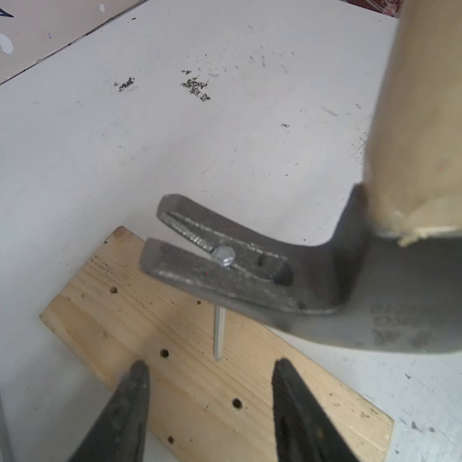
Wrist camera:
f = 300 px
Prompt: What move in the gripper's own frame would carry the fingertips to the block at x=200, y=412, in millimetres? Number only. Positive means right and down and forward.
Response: (-4, 78, 33)

